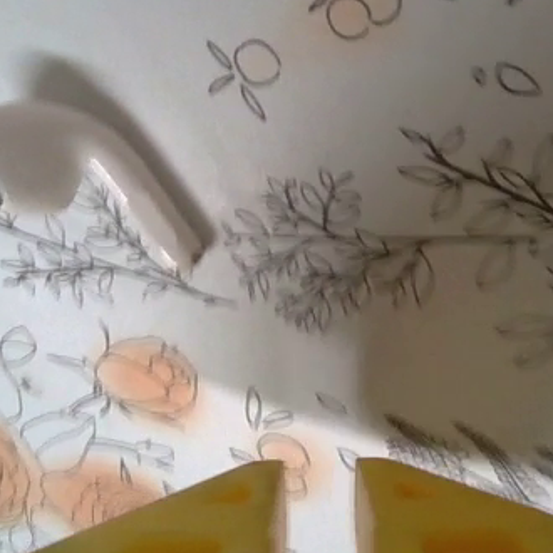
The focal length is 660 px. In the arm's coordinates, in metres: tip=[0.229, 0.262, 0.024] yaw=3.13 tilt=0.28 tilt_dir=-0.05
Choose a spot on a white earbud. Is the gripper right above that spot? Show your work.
White earbud: pixel (31, 151)
Where the gripper would land: (340, 434)
Error right in the picture ≈ -0.041 m
Error up in the picture ≈ 0.047 m
Picture right, in the arm's axes = (cos(yaw), sin(yaw)) = (cos(3.13), sin(3.13)) = (-1.000, 0.012)
Picture up, in the arm's axes = (-sin(yaw), cos(yaw)) = (-0.012, -1.000)
Move = error right × picture right + error up × picture up = -0.041 × (-1.000, 0.012) + 0.047 × (-0.012, -1.000) = (0.040, -0.047) m
New position = tip + move = (0.229, 0.262) + (0.040, -0.047) = (0.269, 0.215) m
Length of the move = √(0.040² + (-0.047)²) = 0.062 m
Lined up (within 0.02 m)? 0.062 ≥ 0.02, so no
